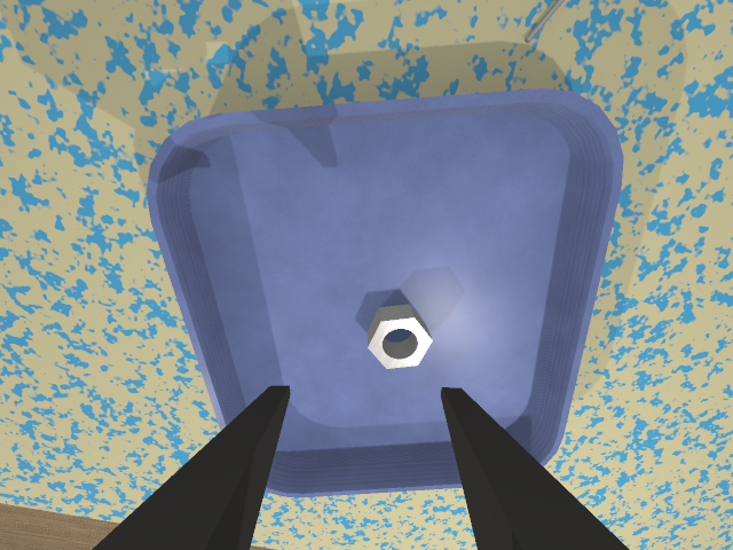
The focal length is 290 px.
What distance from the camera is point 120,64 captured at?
0.519ft

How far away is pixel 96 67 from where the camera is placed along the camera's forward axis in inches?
6.23

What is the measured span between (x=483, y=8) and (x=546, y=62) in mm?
45

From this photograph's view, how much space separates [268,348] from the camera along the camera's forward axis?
22.0cm

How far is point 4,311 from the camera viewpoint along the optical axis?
209 millimetres

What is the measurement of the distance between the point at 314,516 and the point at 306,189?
1.057 ft

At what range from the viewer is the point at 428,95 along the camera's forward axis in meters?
0.165

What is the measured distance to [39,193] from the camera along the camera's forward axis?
0.181 meters

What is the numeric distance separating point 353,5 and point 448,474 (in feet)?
1.073

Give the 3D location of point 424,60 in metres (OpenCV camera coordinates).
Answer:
(0.032, -0.118, 0.159)

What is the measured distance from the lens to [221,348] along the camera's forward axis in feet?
0.683

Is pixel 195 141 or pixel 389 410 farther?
pixel 389 410

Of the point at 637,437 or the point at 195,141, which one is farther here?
the point at 637,437

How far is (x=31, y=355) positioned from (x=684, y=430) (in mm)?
552

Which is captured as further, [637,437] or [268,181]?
[637,437]

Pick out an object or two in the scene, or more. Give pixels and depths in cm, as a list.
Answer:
- nut (403,348): 21.1 cm
- tray (385,234): 19.0 cm

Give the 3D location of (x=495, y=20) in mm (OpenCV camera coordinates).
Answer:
(68, -135, 153)

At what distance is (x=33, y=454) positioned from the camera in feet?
0.853
